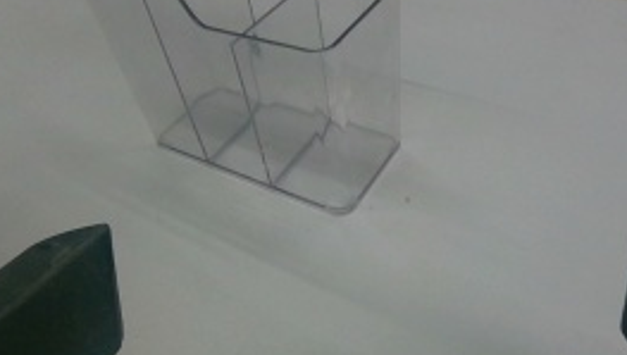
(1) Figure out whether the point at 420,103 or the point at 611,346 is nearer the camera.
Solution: point at 611,346
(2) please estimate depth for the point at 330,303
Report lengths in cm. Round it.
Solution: 21
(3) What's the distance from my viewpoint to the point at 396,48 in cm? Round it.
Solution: 22
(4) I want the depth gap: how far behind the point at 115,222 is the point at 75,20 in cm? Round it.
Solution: 17
